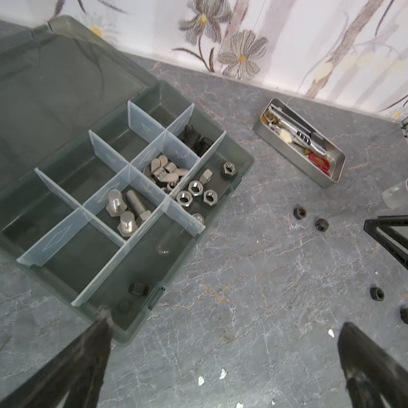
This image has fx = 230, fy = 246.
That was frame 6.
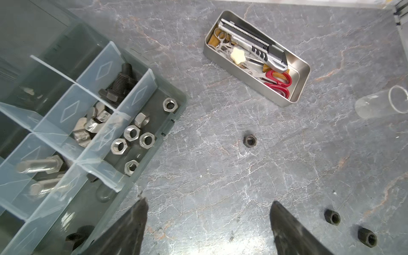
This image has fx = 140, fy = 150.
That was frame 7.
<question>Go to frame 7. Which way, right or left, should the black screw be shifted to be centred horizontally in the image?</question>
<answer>right</answer>
